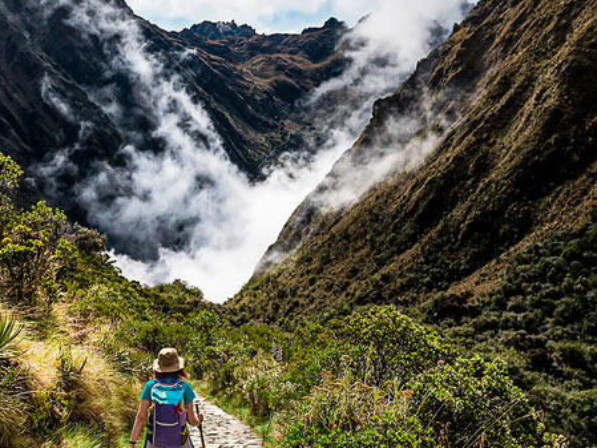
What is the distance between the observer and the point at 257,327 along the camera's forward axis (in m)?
28.7

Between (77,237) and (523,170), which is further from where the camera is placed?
(523,170)

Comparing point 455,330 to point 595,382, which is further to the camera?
point 455,330

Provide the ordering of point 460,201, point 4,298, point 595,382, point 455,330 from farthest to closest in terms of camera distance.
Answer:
point 460,201
point 455,330
point 595,382
point 4,298

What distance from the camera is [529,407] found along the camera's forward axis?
22.4 feet

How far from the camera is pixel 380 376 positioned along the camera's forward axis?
7877mm

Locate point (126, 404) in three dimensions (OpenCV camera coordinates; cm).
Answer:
(-302, 319, 796)

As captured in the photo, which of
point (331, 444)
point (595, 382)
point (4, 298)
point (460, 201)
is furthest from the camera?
point (460, 201)

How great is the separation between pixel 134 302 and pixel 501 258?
60.8 metres

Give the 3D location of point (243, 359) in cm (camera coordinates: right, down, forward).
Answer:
(-200, 477, 1684)

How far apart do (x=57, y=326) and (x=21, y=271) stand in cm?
138

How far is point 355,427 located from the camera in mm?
4401

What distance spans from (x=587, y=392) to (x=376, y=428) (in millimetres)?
52505

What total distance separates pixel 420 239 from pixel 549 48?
112ft

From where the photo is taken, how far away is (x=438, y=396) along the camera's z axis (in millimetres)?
5721

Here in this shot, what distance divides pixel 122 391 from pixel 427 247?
7810cm

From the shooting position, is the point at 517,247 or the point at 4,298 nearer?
the point at 4,298

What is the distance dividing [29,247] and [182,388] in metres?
5.61

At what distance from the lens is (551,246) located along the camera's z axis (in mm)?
68551

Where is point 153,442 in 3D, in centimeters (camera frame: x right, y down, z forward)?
(-153, 230, 478)

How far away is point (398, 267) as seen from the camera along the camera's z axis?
84.9 m

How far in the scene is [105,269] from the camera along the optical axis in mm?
31649

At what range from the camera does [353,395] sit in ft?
16.2
